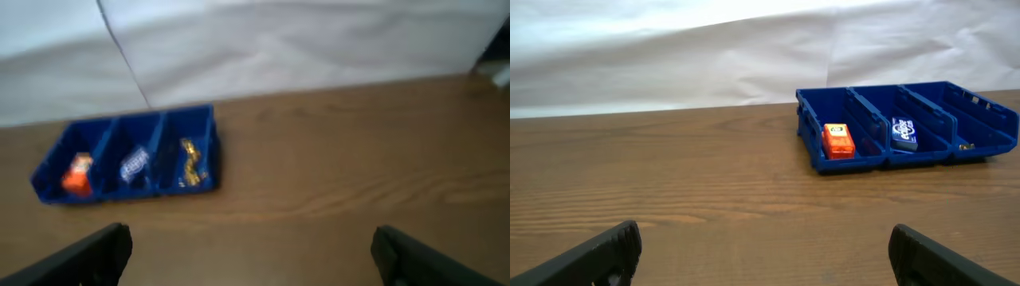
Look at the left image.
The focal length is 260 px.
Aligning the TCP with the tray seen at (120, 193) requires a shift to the left.
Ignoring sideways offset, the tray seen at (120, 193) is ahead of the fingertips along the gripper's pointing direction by 11 inches.
